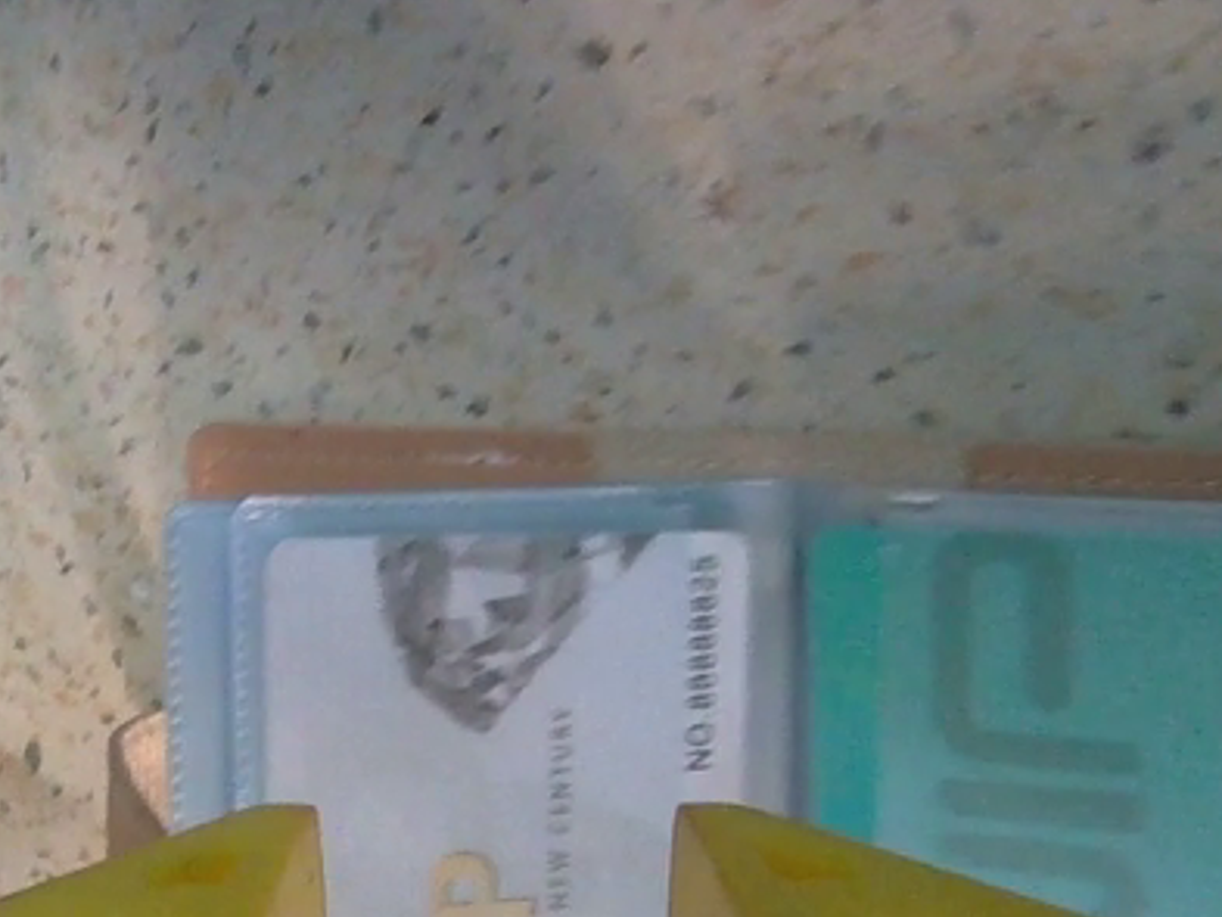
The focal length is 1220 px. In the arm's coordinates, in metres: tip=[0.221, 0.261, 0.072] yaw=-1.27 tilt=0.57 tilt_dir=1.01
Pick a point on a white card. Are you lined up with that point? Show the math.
White card: pixel (505, 682)
Where the gripper would land: (645, 714)
Gap right in the image ≈ -0.013 m
Gap up in the image ≈ 0.004 m
Image right, in the arm's axes = (cos(yaw), sin(yaw)) = (cos(-1.27), sin(-1.27)) = (0.296, -0.955)
Image up, in the arm's axes = (-sin(yaw), cos(yaw)) = (0.955, 0.296)
Move = gap right × image right + gap up × image up = -0.013 × (0.296, -0.955) + 0.004 × (0.955, 0.296) = (0.000, 0.014) m
New position = tip + move = (0.221, 0.261) + (0.000, 0.014) = (0.221, 0.275) m
Length of the move = √(0.000² + 0.014²) = 0.014 m
Lined up (within 0.02 m)? 0.014 < 0.02, so yes
